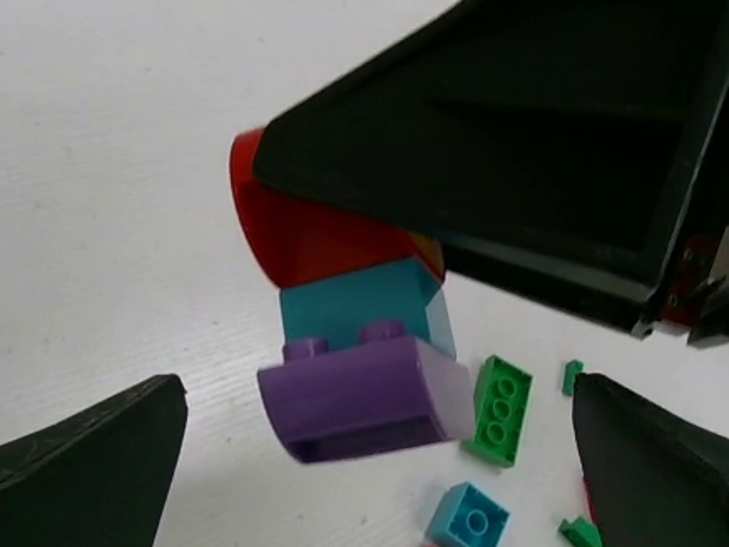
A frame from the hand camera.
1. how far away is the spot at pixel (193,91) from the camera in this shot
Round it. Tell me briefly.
It's about 42 centimetres away.
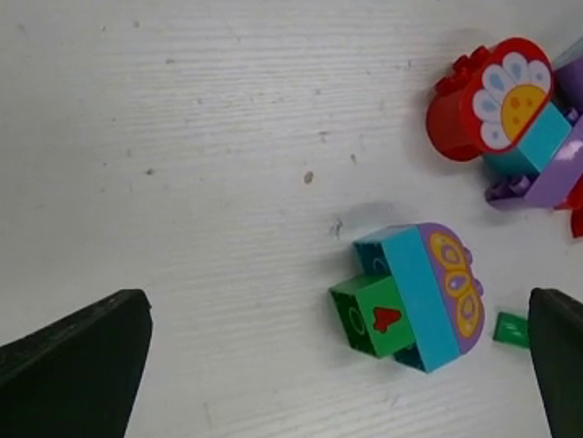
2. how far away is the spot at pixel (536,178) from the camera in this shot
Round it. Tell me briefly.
It's about 30 centimetres away.
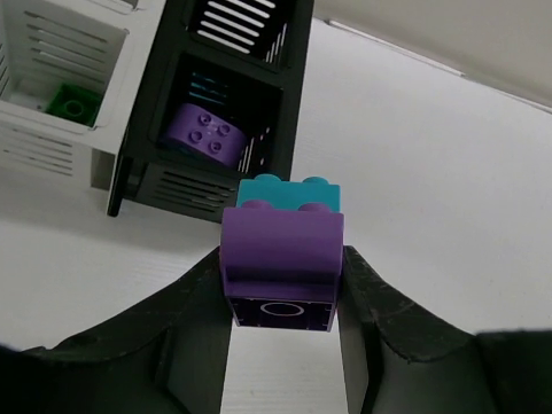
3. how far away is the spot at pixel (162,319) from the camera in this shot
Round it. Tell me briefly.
It's about 9 centimetres away.
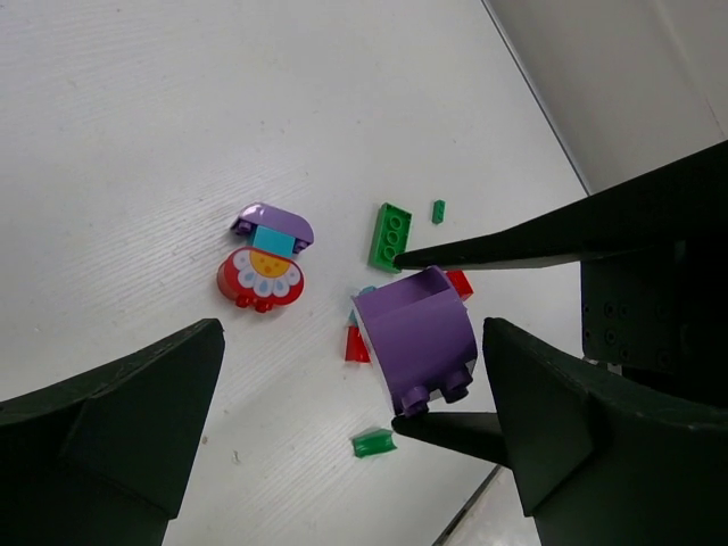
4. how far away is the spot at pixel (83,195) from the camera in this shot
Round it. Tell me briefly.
It's about 32 centimetres away.
